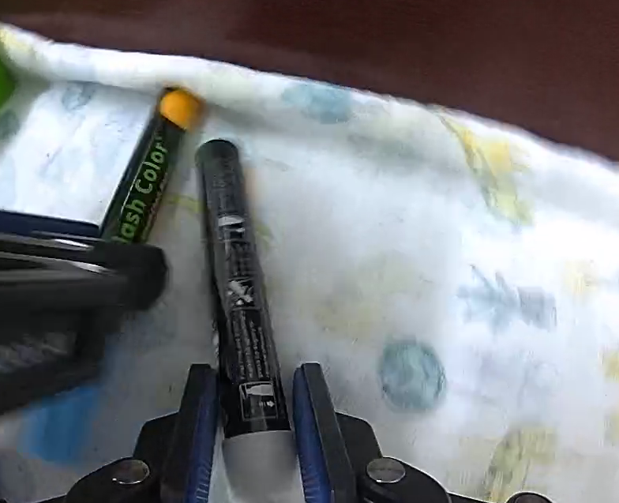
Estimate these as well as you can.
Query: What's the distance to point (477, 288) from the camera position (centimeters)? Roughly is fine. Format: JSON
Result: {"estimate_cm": 13}
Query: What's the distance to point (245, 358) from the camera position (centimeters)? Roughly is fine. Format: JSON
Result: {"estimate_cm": 11}
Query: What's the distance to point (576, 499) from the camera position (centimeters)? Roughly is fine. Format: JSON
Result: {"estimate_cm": 10}
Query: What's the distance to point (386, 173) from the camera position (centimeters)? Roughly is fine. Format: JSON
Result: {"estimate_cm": 14}
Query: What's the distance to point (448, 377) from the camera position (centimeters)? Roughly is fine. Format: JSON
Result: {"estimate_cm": 11}
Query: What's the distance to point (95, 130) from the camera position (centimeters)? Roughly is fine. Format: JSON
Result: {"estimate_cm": 16}
